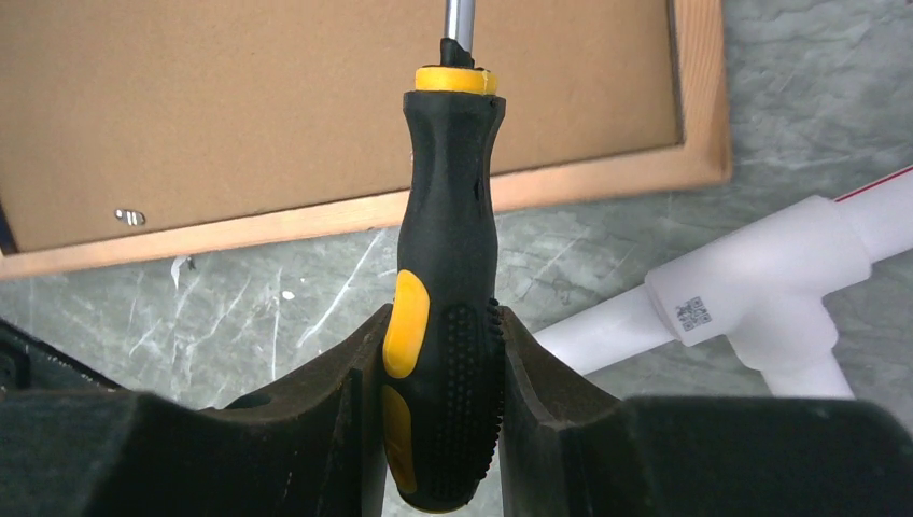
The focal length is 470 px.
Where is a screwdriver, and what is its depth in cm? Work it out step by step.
Location: (441, 390)
Endpoints: (397, 255), (495, 256)
Size in the image = √((495 - 397)² + (256 - 255)²) = 98 px
Physical size ≈ 2.2 cm
Distance = focal length × physical size / size in the image = 470 × 2.2 / 98 = 10.6 cm
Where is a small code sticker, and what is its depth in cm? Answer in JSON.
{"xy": [692, 311], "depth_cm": 17.2}
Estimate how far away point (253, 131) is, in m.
0.24
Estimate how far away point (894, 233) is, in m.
0.15
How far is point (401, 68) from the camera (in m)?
0.21
